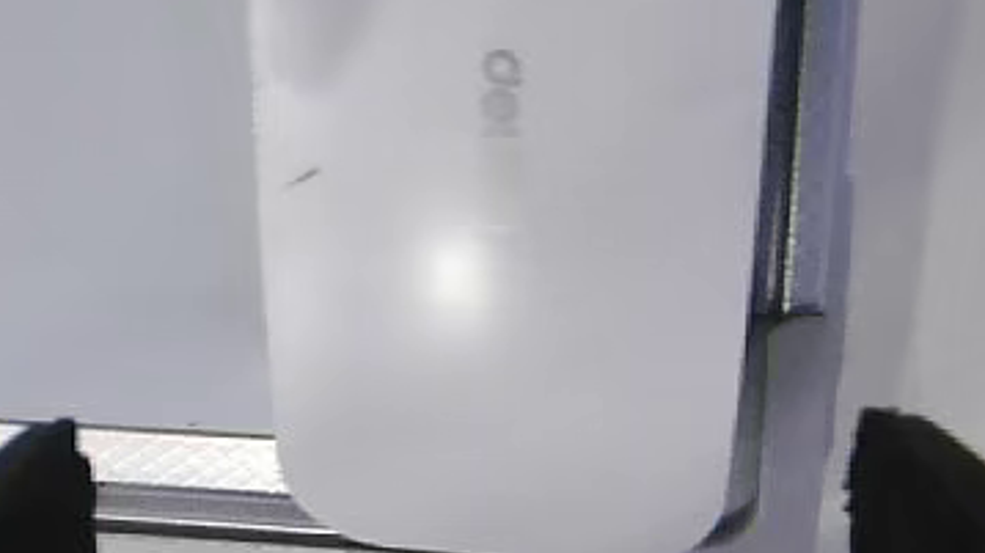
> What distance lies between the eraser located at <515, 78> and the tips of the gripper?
5.5 cm
